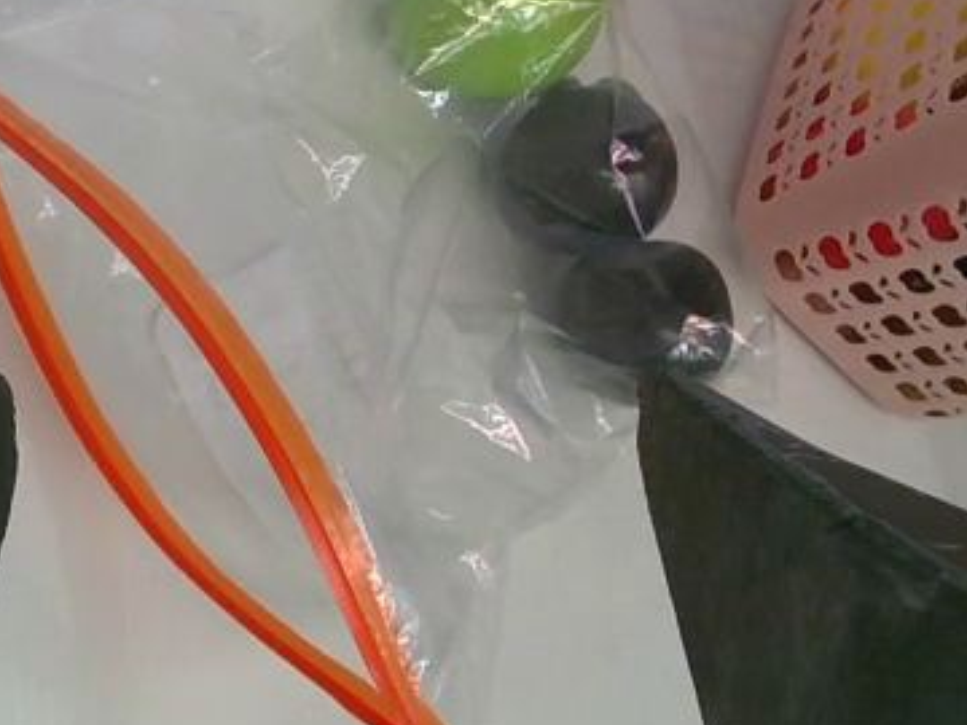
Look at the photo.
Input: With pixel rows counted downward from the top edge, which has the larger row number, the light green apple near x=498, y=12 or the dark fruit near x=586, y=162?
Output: The dark fruit
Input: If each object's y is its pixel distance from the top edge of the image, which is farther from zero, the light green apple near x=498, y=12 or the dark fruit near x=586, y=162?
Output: The dark fruit
